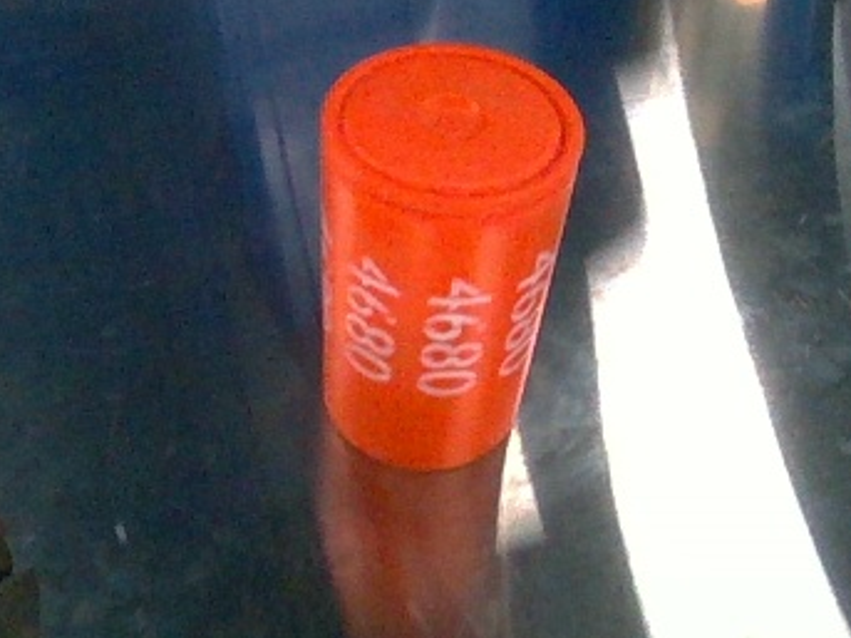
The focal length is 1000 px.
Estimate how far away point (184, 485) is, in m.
0.23
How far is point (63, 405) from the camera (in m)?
0.25
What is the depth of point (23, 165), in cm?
31.5
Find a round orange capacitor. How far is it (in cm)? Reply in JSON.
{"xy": [450, 142], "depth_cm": 18.1}
